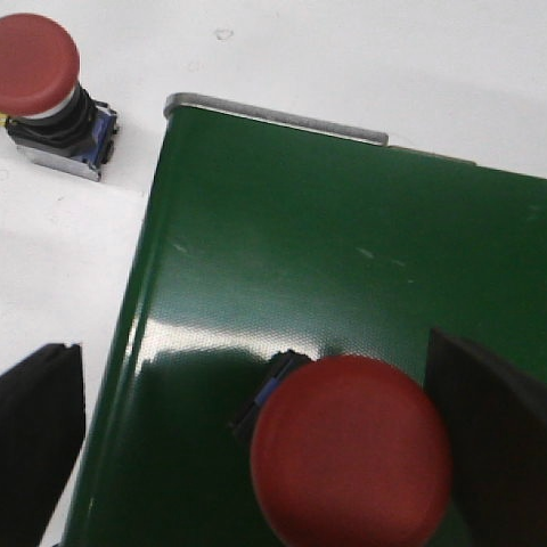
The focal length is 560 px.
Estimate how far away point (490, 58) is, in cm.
29.0
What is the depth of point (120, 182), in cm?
26.5
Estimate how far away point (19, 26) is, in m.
0.20
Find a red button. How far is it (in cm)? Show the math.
Pixel: (350, 450)
Opposite edges: (251, 451), (449, 451)
Span in pixels = 449 - 251 = 198 px
True span ~ 3.7 cm
Distance from the camera = focal length * true span / span in pixels = 560 * 3.7 / 198 = 10.5 cm
